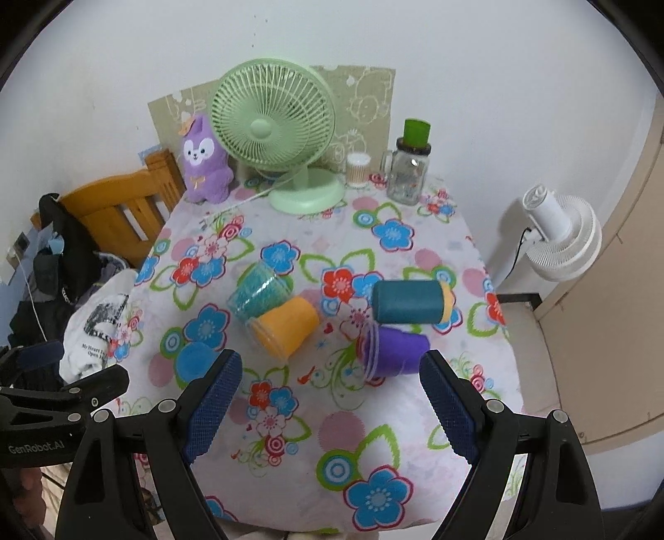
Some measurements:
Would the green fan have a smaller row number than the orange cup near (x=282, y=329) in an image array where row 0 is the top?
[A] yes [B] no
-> A
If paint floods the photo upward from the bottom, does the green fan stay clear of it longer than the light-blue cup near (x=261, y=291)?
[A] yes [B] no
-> A
